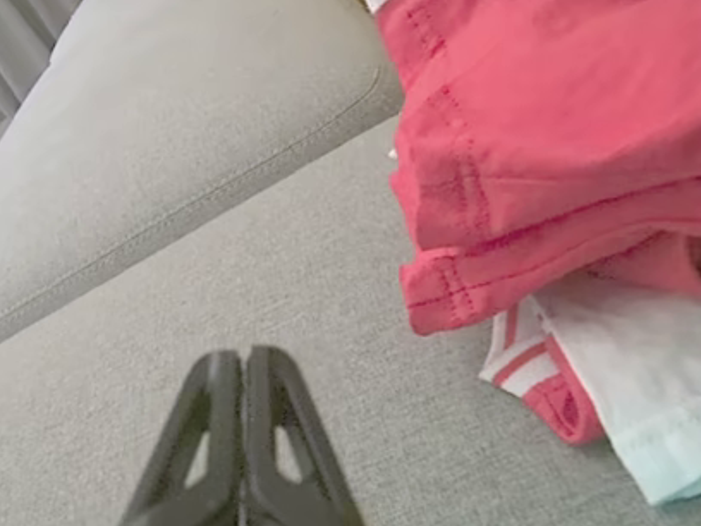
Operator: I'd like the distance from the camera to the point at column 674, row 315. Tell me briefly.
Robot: In camera coordinates, the point at column 674, row 315 has a depth of 0.222 metres.
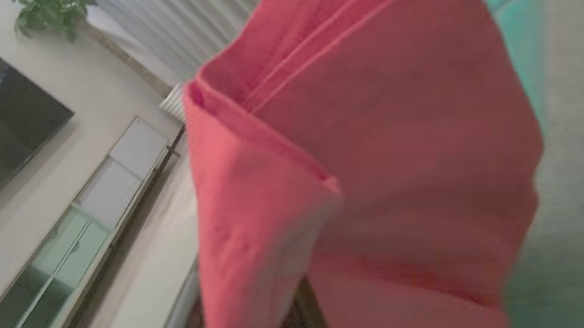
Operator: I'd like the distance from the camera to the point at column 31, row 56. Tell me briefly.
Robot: In camera coordinates, the point at column 31, row 56 has a depth of 2.784 metres.
